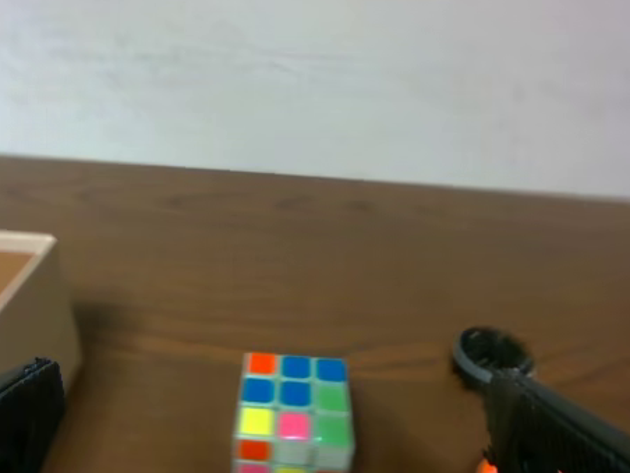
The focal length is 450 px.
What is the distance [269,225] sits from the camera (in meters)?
0.49

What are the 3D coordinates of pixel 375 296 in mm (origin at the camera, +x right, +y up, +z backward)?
(52, -53, -405)

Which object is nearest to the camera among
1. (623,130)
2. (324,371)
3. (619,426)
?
(324,371)

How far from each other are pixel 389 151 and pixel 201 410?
411 millimetres

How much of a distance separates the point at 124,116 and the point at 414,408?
47.6 centimetres

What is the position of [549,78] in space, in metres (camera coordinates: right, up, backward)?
(0.271, 0.183, -0.550)

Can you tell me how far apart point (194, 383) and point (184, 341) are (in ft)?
0.13

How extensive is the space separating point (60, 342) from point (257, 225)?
0.26 meters

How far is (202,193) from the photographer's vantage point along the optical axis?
1.780 feet

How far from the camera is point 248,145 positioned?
1.900ft

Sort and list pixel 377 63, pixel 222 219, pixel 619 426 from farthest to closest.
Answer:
pixel 377 63 → pixel 222 219 → pixel 619 426

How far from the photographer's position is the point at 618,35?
1.736ft

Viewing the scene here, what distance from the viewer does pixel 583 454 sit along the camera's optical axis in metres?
0.07

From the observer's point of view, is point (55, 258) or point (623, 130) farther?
point (623, 130)

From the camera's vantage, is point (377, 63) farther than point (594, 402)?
Yes

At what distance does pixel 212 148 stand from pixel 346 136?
173 millimetres

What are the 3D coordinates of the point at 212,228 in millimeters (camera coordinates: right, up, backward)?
(-110, 9, -475)

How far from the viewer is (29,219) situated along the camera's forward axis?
45.0 cm

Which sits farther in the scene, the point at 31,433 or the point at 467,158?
the point at 467,158

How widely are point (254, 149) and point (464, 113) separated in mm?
263

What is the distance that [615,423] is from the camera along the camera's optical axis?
31.6 centimetres

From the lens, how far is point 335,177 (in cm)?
60.9

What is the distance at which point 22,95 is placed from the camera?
0.54 metres
